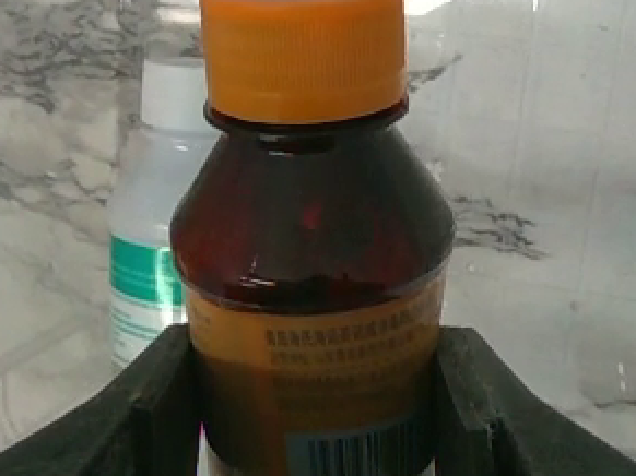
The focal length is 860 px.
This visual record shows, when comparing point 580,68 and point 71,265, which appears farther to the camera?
point 71,265

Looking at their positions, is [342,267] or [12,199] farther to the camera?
[12,199]

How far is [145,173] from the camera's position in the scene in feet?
0.71

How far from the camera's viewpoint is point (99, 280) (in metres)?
0.28

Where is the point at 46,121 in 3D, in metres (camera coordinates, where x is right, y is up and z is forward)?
(-0.083, 0.036, 0.268)

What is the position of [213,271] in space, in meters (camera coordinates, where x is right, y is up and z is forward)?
(-0.014, -0.005, 0.120)

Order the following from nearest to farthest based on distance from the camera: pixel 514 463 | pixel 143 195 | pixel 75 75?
pixel 514 463 → pixel 143 195 → pixel 75 75

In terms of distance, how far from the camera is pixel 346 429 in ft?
0.41

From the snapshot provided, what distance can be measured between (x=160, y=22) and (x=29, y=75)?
0.05 metres

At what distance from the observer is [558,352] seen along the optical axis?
0.24 metres

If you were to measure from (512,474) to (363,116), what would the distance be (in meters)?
0.05

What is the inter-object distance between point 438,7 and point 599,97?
4.8 centimetres

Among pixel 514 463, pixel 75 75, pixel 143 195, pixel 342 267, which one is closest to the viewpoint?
pixel 514 463

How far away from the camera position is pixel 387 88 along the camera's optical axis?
11.6 centimetres

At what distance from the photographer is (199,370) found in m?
0.13

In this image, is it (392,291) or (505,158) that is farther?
(505,158)

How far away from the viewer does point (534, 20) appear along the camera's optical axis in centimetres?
22.0

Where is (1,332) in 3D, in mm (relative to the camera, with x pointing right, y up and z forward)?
(-106, -32, 293)

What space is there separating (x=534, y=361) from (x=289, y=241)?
146 mm

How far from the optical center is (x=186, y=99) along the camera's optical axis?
21.5cm

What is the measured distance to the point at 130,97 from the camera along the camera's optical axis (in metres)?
0.26

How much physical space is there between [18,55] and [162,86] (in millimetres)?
77

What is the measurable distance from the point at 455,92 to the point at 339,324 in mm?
128
